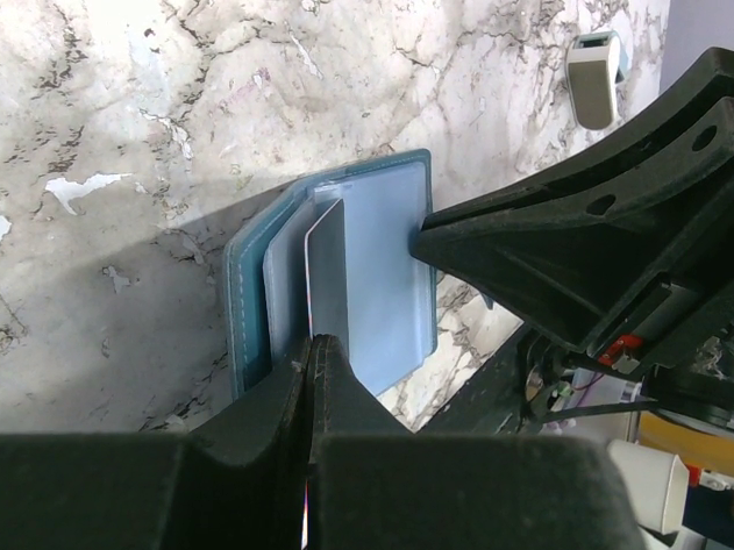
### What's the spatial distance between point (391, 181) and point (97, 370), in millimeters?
128

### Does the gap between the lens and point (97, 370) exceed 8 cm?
Yes

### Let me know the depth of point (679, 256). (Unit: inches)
6.3

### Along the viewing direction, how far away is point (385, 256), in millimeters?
213

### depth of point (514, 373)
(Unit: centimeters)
38.4

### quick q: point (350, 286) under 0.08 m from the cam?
No

